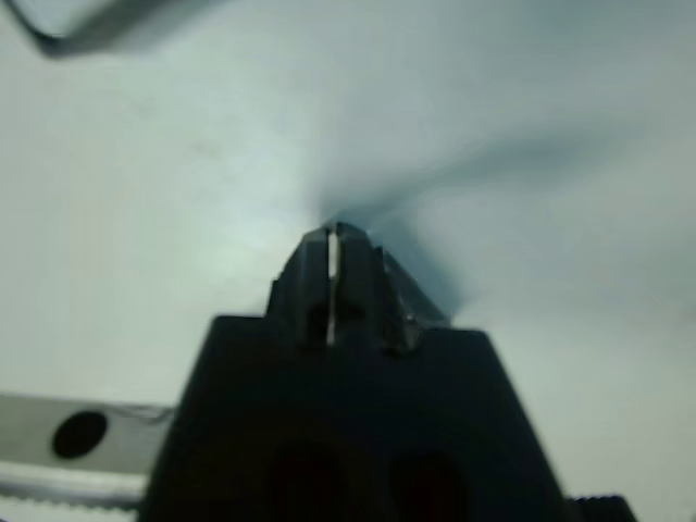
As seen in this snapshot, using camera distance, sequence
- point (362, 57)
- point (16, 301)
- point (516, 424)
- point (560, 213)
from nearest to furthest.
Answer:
1. point (516, 424)
2. point (362, 57)
3. point (560, 213)
4. point (16, 301)

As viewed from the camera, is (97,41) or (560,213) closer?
(97,41)

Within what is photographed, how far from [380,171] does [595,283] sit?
9.7 centimetres

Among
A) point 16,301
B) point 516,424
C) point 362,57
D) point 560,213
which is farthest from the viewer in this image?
point 16,301

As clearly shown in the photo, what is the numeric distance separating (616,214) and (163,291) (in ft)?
0.565

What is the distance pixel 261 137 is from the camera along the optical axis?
3.85 inches

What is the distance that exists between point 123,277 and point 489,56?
0.150 meters

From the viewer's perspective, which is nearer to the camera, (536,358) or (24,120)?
(24,120)

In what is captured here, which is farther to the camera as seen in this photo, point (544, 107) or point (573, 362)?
point (573, 362)

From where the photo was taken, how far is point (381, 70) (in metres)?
0.086

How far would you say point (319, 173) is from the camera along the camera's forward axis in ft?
0.340

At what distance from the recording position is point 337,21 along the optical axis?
0.264ft

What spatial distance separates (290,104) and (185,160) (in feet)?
0.128

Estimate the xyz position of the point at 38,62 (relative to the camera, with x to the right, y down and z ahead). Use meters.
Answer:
(-0.083, -0.057, 0.088)

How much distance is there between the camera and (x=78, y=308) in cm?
14.6

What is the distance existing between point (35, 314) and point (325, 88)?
0.549 ft

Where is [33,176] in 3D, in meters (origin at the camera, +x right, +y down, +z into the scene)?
(-0.102, -0.030, 0.109)

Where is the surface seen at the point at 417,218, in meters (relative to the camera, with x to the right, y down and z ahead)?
(0.030, -0.015, 0.111)

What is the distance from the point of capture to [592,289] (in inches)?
4.93

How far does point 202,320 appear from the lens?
0.147 meters

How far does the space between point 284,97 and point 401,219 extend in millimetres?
54

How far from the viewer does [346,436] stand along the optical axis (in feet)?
0.138

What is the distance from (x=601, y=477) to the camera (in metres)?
0.225
